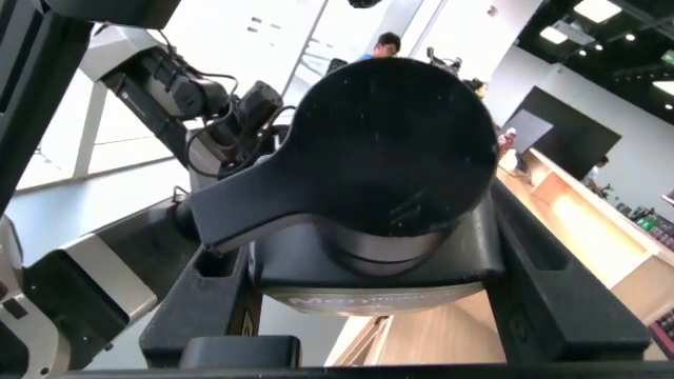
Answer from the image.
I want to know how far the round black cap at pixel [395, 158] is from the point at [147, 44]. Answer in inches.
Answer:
19.4
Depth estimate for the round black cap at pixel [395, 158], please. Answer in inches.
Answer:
2.3
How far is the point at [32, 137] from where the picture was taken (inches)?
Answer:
7.6
